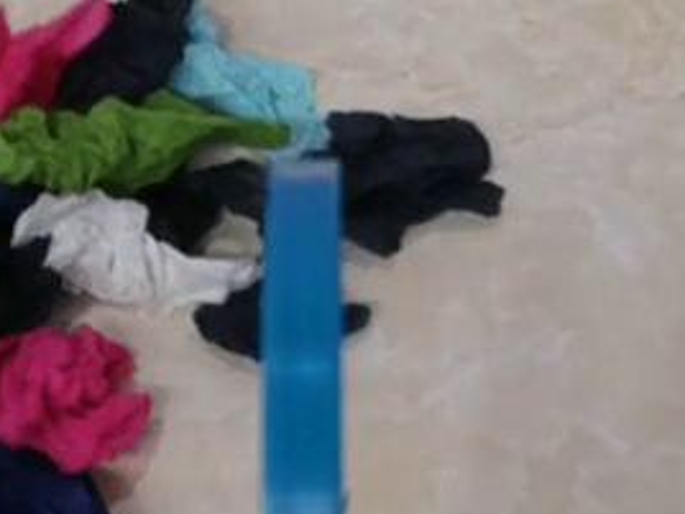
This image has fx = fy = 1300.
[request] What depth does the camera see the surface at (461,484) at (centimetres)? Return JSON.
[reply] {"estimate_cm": 36.5}
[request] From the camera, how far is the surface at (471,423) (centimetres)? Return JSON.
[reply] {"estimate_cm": 37.6}
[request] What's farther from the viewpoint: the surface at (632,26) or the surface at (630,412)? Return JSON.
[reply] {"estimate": "surface at (632,26)"}
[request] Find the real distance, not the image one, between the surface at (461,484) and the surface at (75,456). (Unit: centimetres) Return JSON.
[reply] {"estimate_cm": 10.8}
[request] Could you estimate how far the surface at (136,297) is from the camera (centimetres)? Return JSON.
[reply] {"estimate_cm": 39.3}
